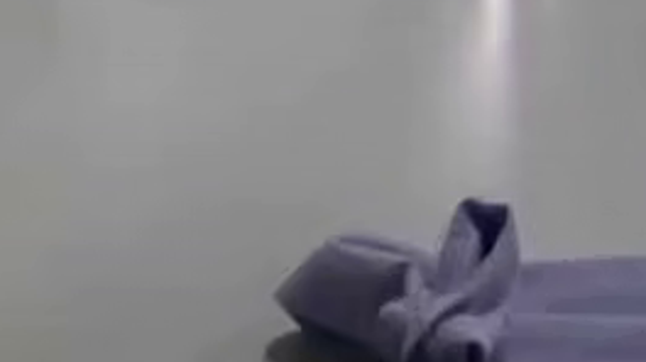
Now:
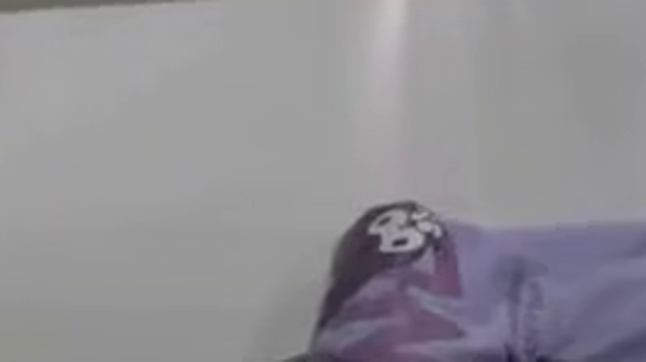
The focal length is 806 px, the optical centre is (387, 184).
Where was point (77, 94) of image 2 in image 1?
[207, 37]
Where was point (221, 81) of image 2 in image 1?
[340, 38]
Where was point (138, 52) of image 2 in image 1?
[260, 8]
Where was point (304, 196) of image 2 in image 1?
[423, 138]
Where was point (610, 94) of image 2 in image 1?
out of view
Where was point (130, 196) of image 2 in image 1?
[265, 124]
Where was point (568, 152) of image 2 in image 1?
out of view
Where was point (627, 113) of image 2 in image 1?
out of view
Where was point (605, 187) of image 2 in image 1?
out of view
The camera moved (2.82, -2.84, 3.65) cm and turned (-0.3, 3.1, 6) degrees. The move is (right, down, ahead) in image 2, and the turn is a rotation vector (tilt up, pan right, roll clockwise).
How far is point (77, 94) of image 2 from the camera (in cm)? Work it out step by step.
Same point in image 1: (207, 37)
Lens distortion: small
Corrected for the turn = (207, 37) rotated by (0.3, -3.1, -6) degrees = (146, 53)
Disparity in x = 146 - 77 = 69 px
Pixels from centre = 146 - 387 = -241 px
Depth = (focal length × move right - pixels from centre × move ahead) / disparity = (806 × 2.82 - (-241) × 3.65) / 69 = (2272.92 - (-879.65)) / 69 = 3152.57 / 69 = 45.7 cm
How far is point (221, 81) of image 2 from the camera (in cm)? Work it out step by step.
Same point in image 1: (340, 38)
Lens distortion: small
Corrected for the turn = (340, 38) rotated by (0.3, -3.1, -6) degrees = (281, 41)
Disparity in x = 281 - 221 = 60 px
Pixels from centre = 281 - 387 = -106 px
Depth = (focal length × move right - pixels from centre × move ahead) / disparity = (806 × 2.82 - (-106) × 3.65) / 60 = (2272.92 - (-386.9)) / 60 = 2659.82 / 60 = 44.3 cm
